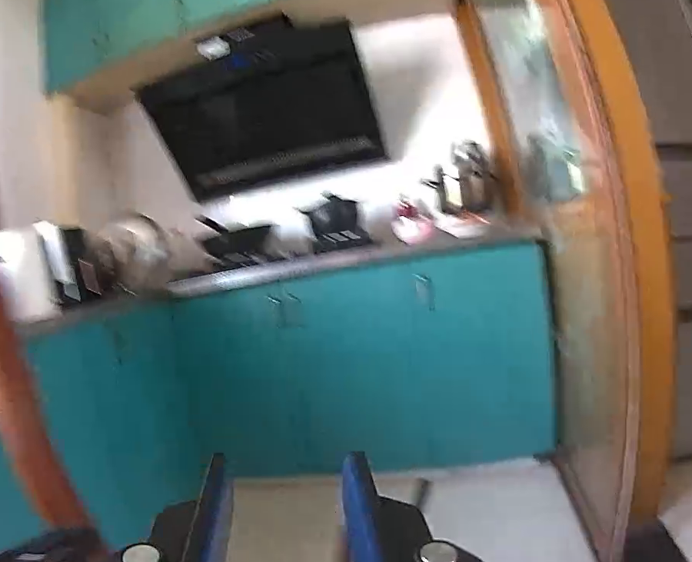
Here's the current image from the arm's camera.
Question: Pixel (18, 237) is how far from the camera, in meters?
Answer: 1.08 m.

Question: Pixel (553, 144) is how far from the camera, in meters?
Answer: 1.16 m.

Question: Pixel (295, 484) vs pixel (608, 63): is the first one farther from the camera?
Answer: Yes.

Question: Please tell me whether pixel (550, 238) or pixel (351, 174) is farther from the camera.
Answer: Pixel (351, 174).

